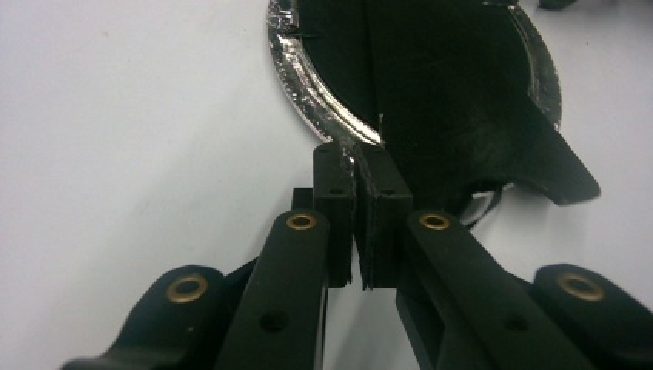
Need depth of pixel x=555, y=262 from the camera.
11.4 centimeters.

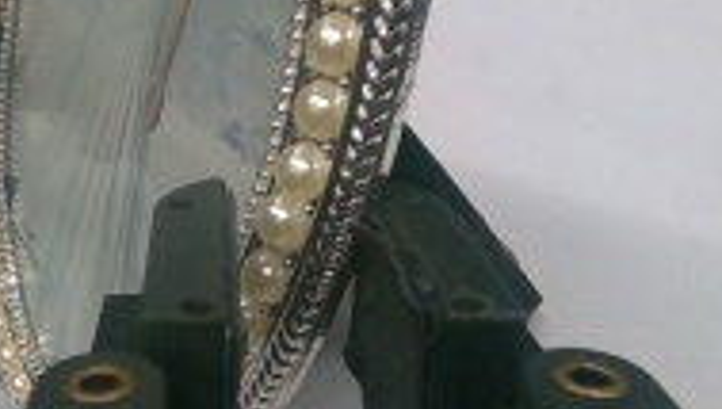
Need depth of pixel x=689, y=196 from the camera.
25.3 centimeters.

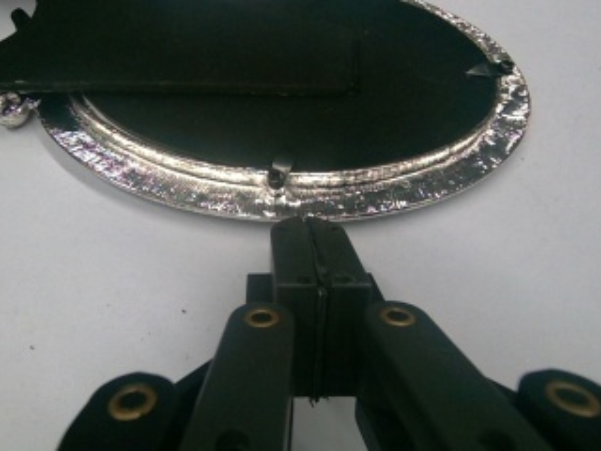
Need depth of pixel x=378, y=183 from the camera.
10.9 centimeters.

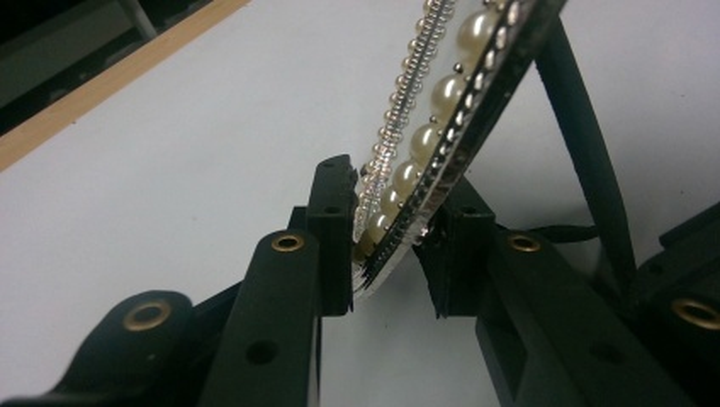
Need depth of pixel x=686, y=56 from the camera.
22.6 centimeters.

